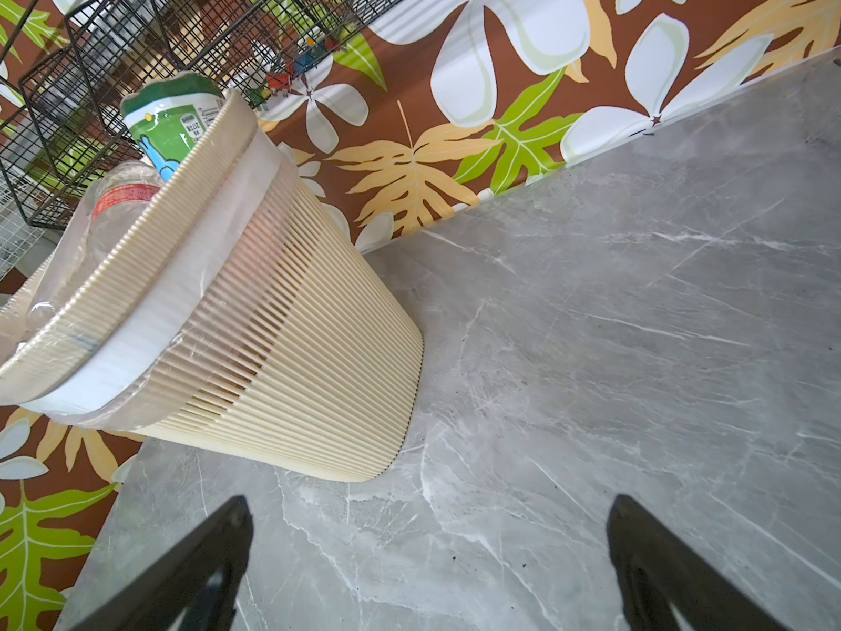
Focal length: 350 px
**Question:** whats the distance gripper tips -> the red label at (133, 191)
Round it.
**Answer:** 11 in.

